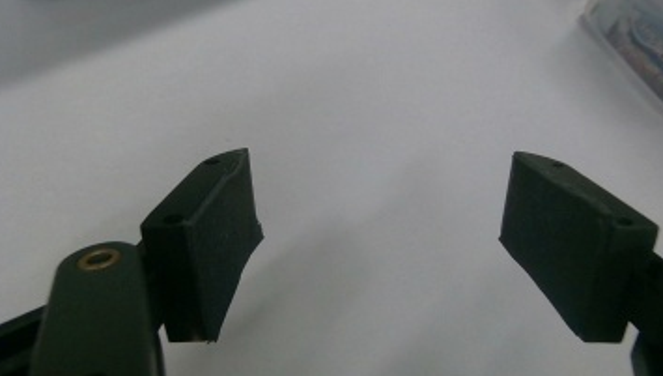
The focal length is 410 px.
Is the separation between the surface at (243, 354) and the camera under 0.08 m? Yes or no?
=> No.
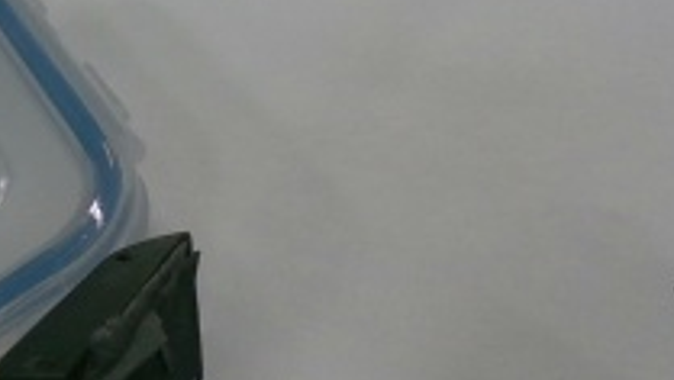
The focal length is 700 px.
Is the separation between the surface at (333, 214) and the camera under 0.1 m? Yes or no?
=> No.
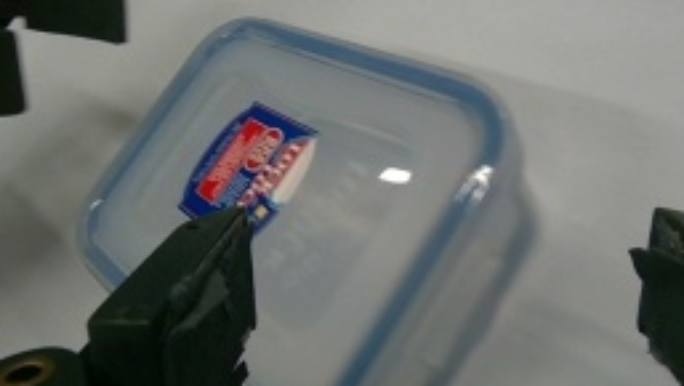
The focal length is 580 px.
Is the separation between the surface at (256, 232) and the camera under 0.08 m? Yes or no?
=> No.
